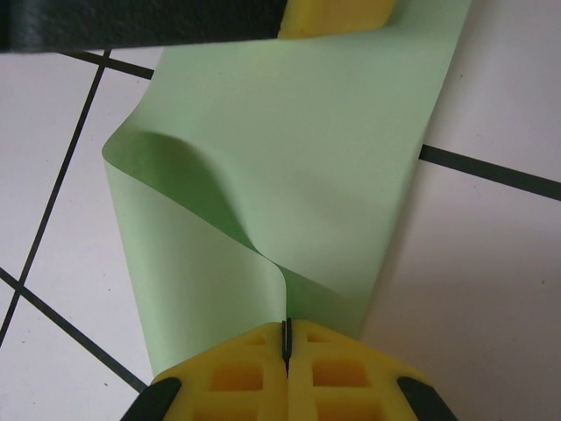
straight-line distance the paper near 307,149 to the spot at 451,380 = 2.7 inches.
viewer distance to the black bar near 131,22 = 1.7 inches.
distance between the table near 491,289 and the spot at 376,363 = 1.3 inches.
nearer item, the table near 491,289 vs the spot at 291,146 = The table near 491,289.
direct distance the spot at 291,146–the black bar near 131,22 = 2.4 inches.
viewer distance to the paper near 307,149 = 3.9 inches.
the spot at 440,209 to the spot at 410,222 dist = 0.3 inches.
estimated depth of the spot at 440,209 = 3.4 inches.
